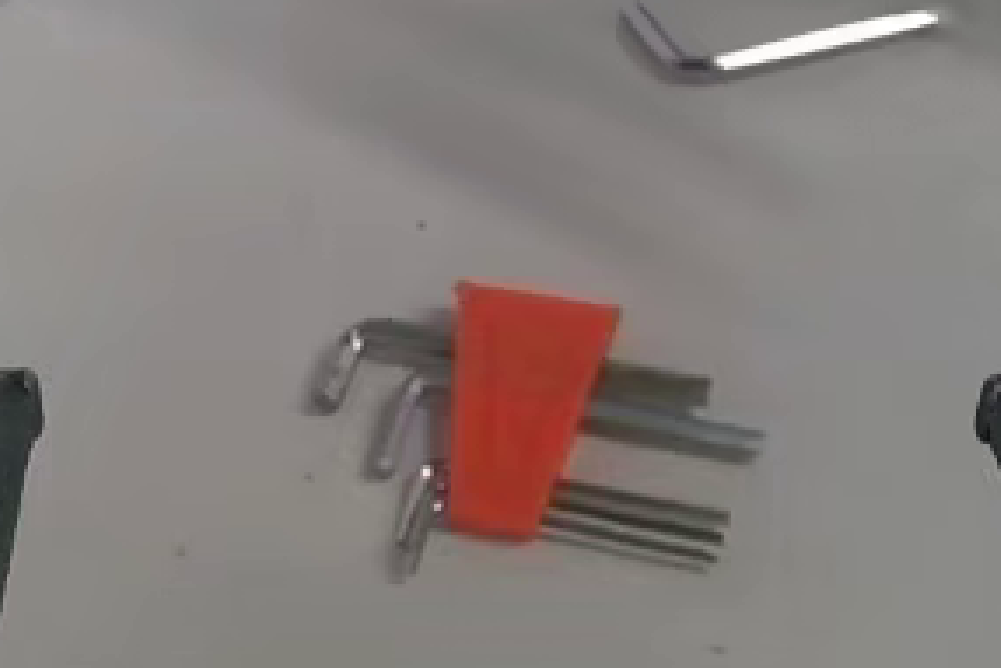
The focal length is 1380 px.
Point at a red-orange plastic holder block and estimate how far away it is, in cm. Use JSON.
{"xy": [533, 347], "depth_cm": 23.7}
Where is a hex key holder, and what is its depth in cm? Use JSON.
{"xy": [663, 57], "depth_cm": 29.9}
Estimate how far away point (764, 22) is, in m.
0.31
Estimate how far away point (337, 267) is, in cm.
25.6
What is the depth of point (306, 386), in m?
0.24
